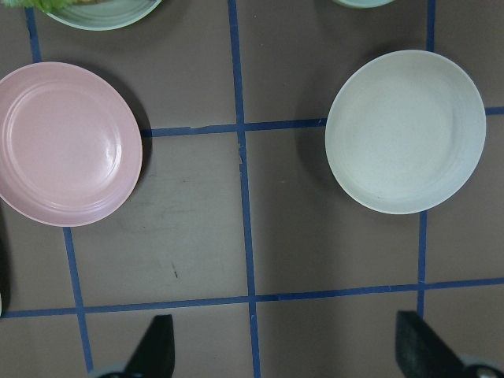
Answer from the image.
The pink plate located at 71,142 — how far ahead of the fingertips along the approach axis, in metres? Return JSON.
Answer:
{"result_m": 0.312}
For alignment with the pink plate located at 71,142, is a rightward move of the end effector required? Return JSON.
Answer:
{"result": false}
